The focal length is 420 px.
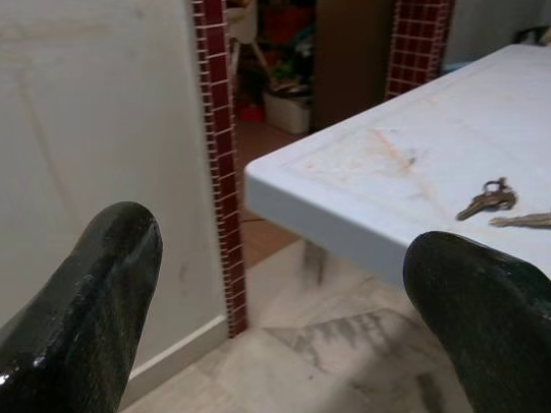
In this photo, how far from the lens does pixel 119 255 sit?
7.5cm

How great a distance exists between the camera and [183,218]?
87.1cm

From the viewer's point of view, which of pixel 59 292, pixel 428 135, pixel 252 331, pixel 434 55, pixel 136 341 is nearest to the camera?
pixel 59 292

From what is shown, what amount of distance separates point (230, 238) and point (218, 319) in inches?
9.39

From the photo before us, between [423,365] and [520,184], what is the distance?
2.592ft

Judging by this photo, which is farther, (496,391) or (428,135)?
(428,135)

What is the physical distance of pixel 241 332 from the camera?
1106 millimetres

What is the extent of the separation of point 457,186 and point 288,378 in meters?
0.77

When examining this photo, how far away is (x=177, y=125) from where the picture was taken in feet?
2.60

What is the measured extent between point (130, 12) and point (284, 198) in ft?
1.62

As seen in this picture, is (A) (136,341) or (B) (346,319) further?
(B) (346,319)

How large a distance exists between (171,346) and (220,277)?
20.1 cm

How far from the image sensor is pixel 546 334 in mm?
63

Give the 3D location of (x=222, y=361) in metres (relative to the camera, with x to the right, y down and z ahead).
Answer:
(-0.135, 0.395, 1.030)

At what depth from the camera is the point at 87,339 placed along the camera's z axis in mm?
60

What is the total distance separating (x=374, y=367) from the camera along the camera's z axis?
3.324ft

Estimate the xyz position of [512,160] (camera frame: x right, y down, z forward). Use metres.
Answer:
(0.227, -0.044, 0.402)

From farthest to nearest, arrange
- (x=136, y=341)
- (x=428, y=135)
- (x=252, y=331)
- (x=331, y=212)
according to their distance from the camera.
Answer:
(x=252, y=331) > (x=428, y=135) > (x=331, y=212) > (x=136, y=341)

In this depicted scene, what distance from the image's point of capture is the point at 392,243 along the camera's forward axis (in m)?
0.29

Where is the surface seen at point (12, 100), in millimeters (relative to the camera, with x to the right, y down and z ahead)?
(-385, -155, 591)

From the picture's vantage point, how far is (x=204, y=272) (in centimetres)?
96.2

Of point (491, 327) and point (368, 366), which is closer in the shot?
point (491, 327)
